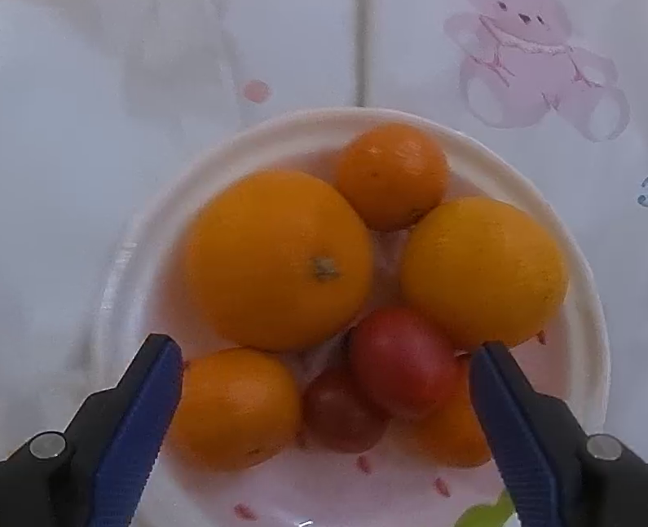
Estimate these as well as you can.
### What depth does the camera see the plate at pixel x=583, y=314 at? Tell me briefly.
The z-distance from the camera to the plate at pixel x=583, y=314 is 19.2 cm.

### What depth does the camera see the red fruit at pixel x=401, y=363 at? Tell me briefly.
The z-distance from the camera to the red fruit at pixel x=401, y=363 is 15.6 cm.

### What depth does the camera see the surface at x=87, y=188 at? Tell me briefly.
The z-distance from the camera to the surface at x=87, y=188 is 18.7 cm.

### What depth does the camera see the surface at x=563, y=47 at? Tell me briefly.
The z-distance from the camera to the surface at x=563, y=47 is 24.0 cm.

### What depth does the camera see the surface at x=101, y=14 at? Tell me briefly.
The z-distance from the camera to the surface at x=101, y=14 is 20.3 cm.

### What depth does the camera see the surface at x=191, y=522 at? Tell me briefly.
The z-distance from the camera to the surface at x=191, y=522 is 15.3 cm.

